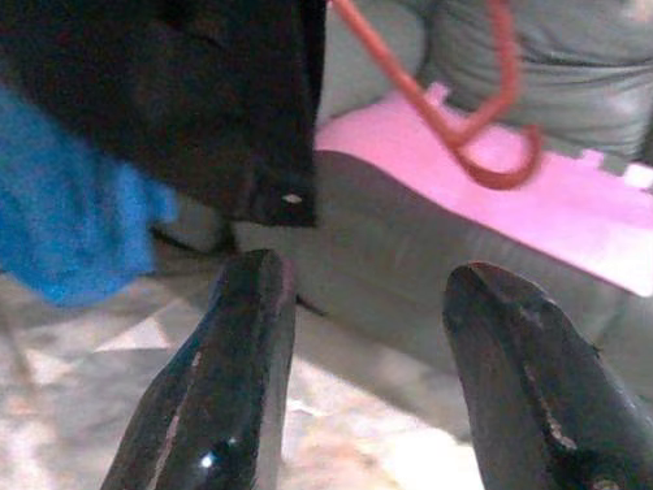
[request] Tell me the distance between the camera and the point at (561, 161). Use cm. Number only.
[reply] 95.1
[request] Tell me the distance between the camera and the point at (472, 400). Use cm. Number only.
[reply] 9.0
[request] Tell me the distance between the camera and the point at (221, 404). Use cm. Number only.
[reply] 5.9
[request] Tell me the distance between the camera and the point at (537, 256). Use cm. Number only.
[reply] 74.5
